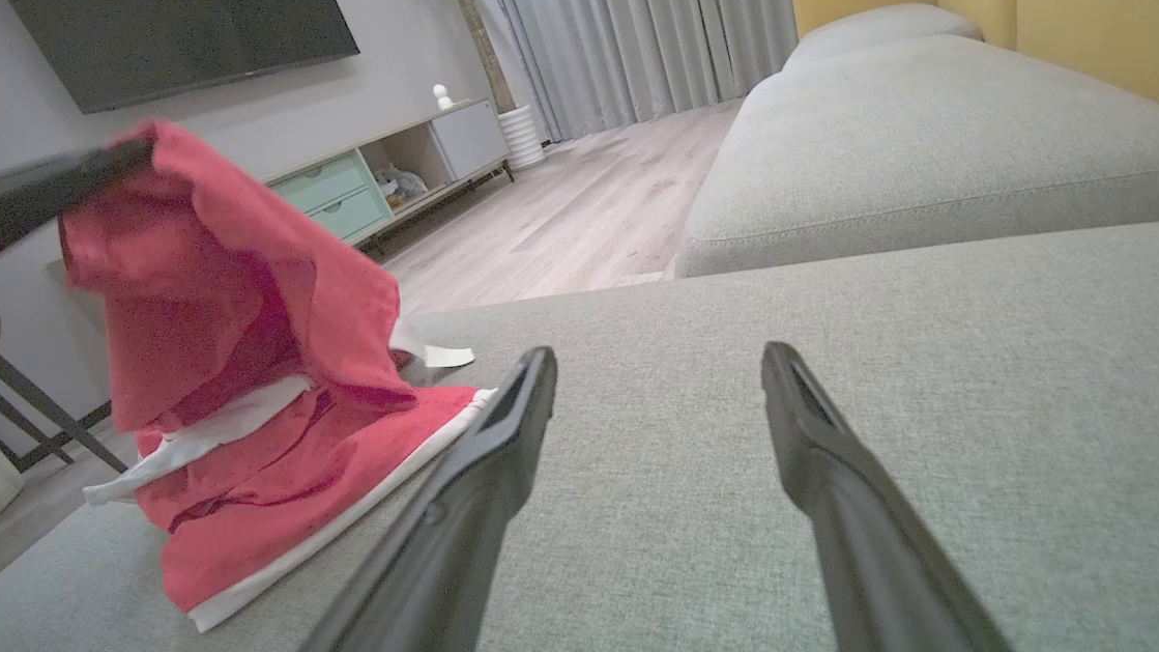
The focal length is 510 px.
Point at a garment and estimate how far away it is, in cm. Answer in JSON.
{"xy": [249, 303], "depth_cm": 28.0}
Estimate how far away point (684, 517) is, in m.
0.193
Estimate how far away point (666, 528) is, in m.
0.192
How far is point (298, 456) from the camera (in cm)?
27.4
